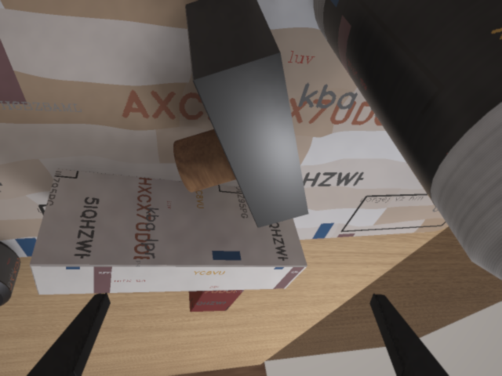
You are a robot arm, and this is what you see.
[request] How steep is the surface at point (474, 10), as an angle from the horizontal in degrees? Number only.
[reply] 90
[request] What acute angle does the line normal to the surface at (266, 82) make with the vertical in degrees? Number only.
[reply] 0
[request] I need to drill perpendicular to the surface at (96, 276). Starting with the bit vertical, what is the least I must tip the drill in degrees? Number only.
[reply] 0
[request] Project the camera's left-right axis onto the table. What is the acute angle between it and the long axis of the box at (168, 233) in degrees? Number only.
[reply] 20
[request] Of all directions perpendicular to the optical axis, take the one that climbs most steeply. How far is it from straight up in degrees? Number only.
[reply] 38
